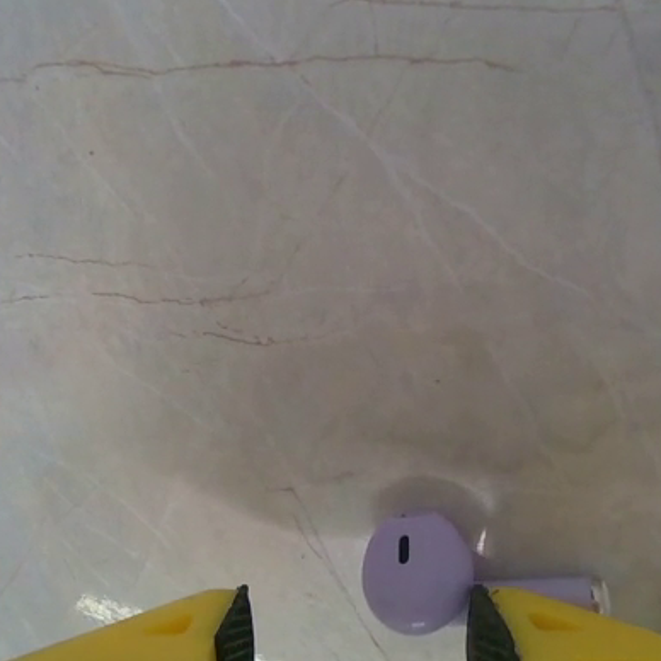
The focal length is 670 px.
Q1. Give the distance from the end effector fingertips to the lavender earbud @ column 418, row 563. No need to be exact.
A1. roughly 0.01 metres

